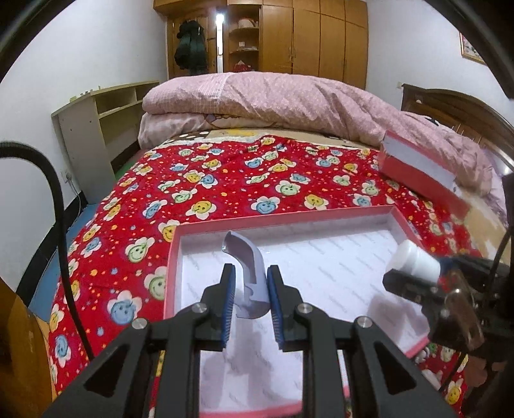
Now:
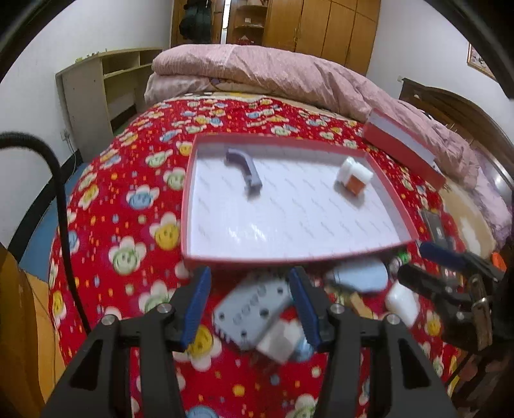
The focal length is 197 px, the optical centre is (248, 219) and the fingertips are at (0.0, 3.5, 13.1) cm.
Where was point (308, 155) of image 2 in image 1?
[323, 225]
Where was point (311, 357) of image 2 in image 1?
out of view
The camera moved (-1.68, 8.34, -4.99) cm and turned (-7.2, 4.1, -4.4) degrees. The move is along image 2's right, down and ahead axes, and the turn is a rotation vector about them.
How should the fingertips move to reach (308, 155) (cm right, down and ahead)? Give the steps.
Same point in image 1: (323, 225)
Lens distortion: too large to triangulate
Depth ≈ 27.7 cm
Right of the camera ≈ 9.1 cm
Down from the camera ≈ -9.8 cm
Offset = (right, down, depth) - fingertips = (9.1, -9.8, 27.7) - (0.0, 3.5, 13.1) = (9.1, -13.3, 14.6) cm
Would closing now pinch that exact spot? no
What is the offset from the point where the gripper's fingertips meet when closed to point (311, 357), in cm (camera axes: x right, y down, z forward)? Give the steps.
Same point in image 1: out of view, so can't triangulate
Depth ≈ 13.3 cm
Right of the camera ≈ 5.4 cm
Down from the camera ≈ 11.8 cm
Offset = (right, down, depth) - fingertips = (5.4, 11.8, 13.3) - (0.0, 3.5, 13.1) = (5.4, 8.3, 0.2) cm
Would closing now pinch that exact spot? no
